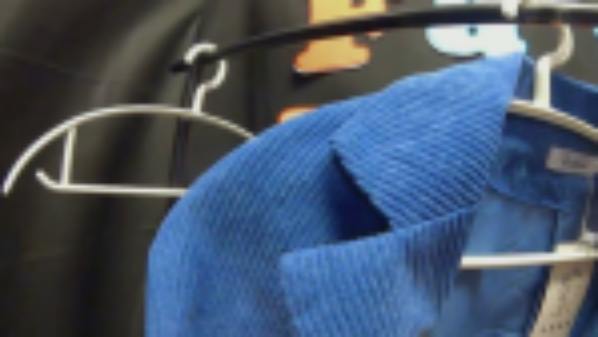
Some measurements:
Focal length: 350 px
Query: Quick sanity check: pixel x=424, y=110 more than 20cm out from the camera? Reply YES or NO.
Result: NO.
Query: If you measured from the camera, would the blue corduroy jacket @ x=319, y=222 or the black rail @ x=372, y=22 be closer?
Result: blue corduroy jacket
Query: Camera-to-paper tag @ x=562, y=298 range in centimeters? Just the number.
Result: 15.7
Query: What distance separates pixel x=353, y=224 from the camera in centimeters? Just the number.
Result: 12.6
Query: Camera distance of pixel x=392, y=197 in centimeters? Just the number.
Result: 11.0
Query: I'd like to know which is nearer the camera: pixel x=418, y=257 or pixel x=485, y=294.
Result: pixel x=418, y=257
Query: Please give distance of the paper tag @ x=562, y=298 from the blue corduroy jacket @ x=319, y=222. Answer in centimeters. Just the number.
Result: 17.8
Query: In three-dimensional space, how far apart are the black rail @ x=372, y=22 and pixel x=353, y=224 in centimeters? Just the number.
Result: 18.0
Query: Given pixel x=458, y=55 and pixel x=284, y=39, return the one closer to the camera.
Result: pixel x=284, y=39
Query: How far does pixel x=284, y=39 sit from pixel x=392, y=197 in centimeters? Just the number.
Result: 22.8
